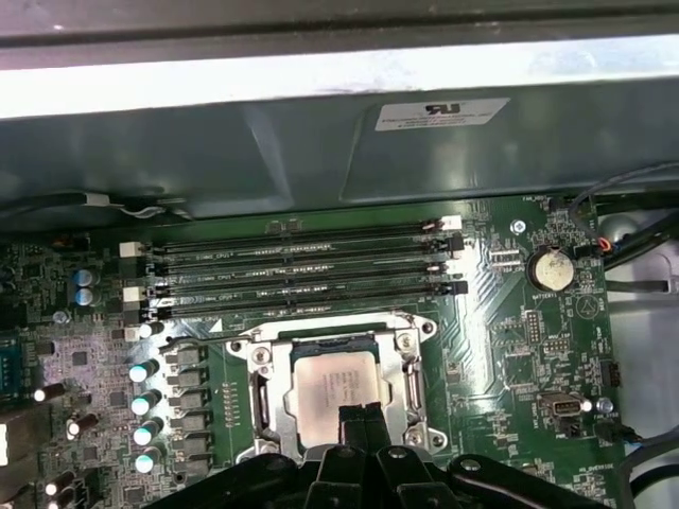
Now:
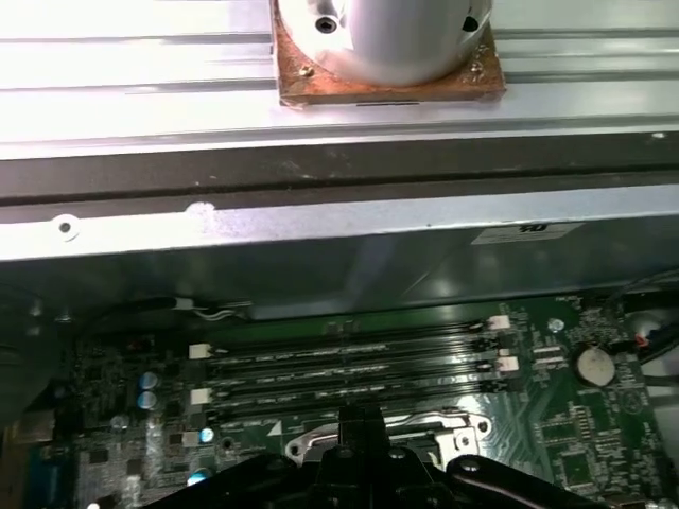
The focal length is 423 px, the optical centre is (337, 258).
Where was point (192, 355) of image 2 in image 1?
[122, 254]
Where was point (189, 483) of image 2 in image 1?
[131, 376]
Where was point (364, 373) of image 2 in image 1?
[307, 273]
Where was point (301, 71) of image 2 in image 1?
out of view
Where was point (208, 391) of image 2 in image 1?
[140, 289]
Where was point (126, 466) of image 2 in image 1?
[72, 357]
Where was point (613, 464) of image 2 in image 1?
[558, 366]
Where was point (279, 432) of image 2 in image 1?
[220, 329]
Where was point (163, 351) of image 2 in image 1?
[100, 249]
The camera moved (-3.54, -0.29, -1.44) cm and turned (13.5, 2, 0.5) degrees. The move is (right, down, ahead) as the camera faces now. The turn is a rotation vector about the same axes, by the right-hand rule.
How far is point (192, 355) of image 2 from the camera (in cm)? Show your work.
Same point in image 1: (122, 254)
Lens distortion: small
Corrected for the turn = (122, 254) rotated by (-13.5, -2, -0.5) degrees = (97, 358)
Parallax in x = 97 - 192 = -95 px
Pixels from centre = 97 - 337 = -240 px
Depth = (focal length × move right - pixels from centre × move ahead) / parallax = (423 × (-3.54) - (-240) × (-1.44)) / (-95) = (-1497.42 - 345.6) / (-95) = -1843.02 / (-95) = 19.4 cm
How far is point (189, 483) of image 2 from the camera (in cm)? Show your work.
Same point in image 1: (131, 376)
Lens distortion: small
Corrected for the turn = (131, 376) rotated by (-13.5, -2, -0.5) degrees = (91, 499)
Parallax in x = 91 - 189 = -98 px
Pixels from centre = 91 - 337 = -246 px
Depth = (focal length × move right - pixels from centre × move ahead) / parallax = (423 × (-3.54) - (-246) × (-1.44)) / (-98) = (-1497.42 - 354.24) / (-98) = -1851.66 / (-98) = 18.9 cm
